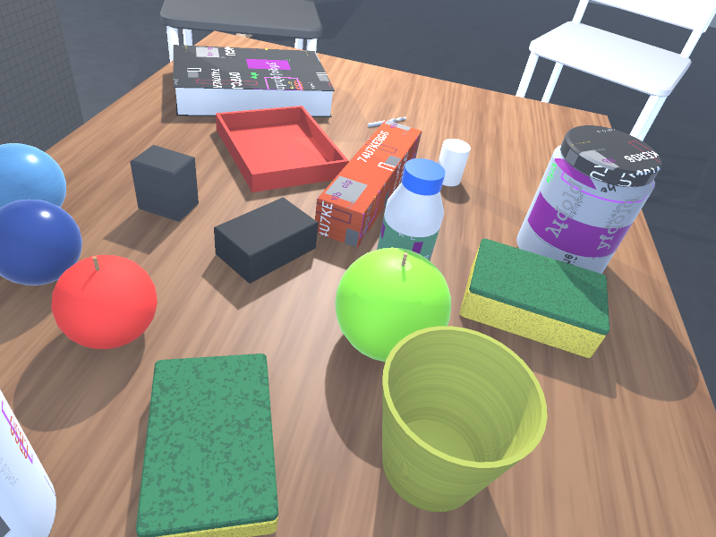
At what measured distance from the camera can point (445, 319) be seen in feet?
1.17

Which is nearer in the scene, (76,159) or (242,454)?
(242,454)

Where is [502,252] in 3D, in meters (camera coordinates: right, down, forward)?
(0.124, -0.013, 0.448)

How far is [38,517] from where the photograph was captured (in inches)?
10.08

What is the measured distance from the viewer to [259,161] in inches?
22.17

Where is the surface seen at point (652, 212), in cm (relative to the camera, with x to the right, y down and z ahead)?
(105.7, -20.0, 186.6)

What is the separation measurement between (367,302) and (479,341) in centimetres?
7.6

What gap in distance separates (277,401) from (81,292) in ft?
0.47

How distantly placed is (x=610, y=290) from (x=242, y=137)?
0.42m

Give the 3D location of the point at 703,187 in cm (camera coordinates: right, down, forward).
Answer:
(137.1, -32.1, 206.4)

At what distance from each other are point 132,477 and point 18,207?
0.675 feet

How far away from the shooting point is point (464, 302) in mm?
424

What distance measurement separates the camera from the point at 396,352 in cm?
29.2

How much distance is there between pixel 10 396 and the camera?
32.7cm

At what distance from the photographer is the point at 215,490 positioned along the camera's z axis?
0.28 m

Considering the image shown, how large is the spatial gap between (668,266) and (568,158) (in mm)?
1445

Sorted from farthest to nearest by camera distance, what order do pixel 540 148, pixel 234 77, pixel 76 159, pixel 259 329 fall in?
1. pixel 540 148
2. pixel 234 77
3. pixel 76 159
4. pixel 259 329

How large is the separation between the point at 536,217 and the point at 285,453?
11.92 inches

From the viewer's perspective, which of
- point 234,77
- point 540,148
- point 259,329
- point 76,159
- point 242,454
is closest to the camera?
point 242,454

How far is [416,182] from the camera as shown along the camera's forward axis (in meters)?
0.37

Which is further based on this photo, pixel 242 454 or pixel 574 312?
pixel 574 312

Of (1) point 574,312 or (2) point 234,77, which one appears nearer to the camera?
(1) point 574,312

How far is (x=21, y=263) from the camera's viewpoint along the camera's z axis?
35.9 cm
